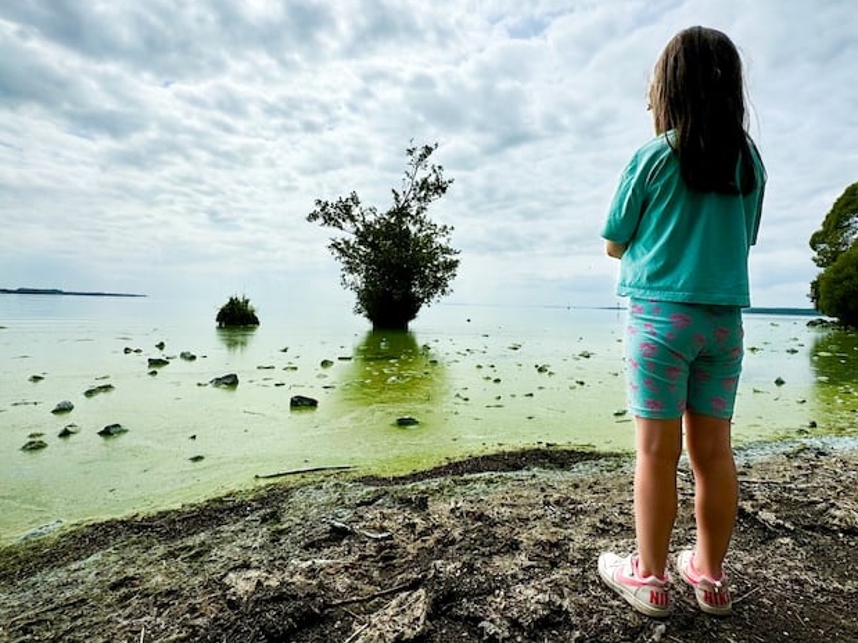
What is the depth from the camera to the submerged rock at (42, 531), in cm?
258.0
